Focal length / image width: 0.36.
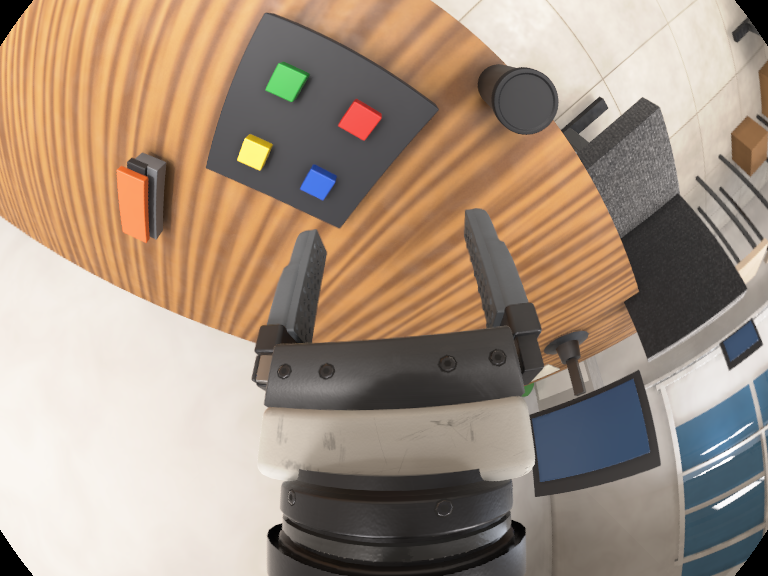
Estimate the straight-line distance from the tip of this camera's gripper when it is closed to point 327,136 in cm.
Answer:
25.3

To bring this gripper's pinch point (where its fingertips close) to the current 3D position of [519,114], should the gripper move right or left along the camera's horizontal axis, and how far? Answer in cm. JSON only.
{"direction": "right", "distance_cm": 14.4}

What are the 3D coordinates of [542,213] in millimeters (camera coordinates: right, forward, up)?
(297, 440, 139)

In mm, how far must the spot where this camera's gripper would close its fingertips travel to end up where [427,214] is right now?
351

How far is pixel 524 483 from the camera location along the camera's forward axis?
1744 mm

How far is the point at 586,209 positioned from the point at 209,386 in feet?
4.60

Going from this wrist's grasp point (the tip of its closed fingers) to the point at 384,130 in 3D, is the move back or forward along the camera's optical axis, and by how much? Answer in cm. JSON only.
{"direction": "forward", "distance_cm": 17.2}

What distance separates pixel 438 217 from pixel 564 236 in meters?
0.28

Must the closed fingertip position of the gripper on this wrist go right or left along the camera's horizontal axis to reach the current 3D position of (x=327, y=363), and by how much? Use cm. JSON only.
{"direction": "left", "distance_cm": 1.9}

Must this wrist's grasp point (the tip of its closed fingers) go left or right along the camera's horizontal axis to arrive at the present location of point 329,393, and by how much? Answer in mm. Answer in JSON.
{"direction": "left", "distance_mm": 18}

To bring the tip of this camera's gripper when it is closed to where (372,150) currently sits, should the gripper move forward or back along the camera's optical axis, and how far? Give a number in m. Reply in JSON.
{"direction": "forward", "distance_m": 0.195}

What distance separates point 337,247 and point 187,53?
1.435ft

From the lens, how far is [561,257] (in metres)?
0.53

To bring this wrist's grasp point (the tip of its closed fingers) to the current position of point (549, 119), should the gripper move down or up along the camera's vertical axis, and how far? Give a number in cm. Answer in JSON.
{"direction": "up", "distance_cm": 16.3}

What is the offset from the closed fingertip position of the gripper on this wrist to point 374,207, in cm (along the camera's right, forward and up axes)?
(-2.0, 31.8, 10.8)

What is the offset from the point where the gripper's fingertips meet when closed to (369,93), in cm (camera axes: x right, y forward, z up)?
(-2.0, 13.3, 19.8)

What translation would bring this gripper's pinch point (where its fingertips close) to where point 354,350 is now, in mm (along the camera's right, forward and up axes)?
(-12, -56, -44)

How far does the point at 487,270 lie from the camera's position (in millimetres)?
93

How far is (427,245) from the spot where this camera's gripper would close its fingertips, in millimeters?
400

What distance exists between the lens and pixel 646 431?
481mm
